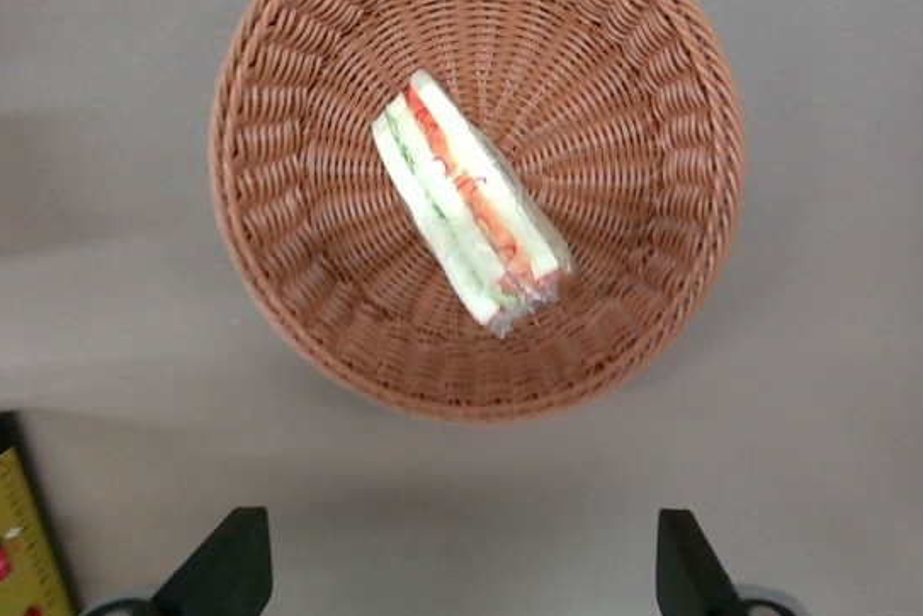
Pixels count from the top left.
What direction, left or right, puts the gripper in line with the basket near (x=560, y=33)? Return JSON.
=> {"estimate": "right"}
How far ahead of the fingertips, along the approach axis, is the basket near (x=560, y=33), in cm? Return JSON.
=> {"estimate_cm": 24.3}
